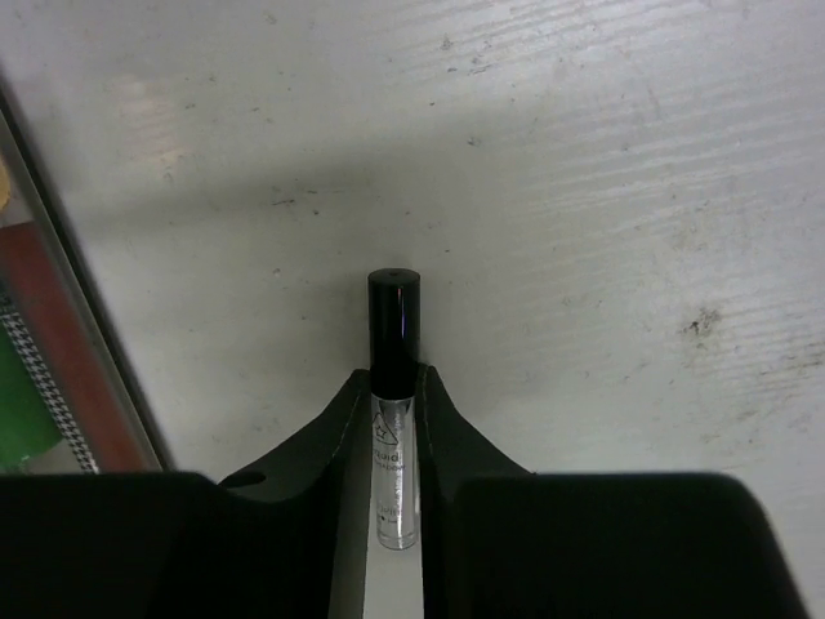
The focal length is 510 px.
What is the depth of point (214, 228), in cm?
14.2
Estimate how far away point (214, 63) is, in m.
0.13
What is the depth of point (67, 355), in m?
0.15
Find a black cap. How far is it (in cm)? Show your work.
Pixel: (393, 286)
Edge pixels: (393, 268), (393, 399)
Size in the image = 399 − 268 = 131 px
Actual size ≈ 3.5 cm
Distance from the camera = focal length × actual size / size in the image = 510 × 3.5 / 131 = 13.6 cm
